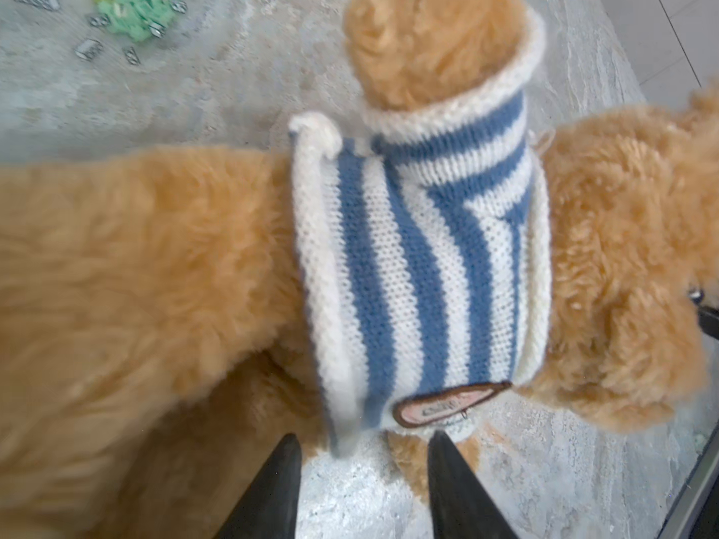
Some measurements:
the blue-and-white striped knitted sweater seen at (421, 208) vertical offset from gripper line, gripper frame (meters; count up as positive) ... 0.057
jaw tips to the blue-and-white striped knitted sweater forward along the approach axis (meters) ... 0.026
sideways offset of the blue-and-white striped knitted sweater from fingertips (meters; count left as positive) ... -0.017
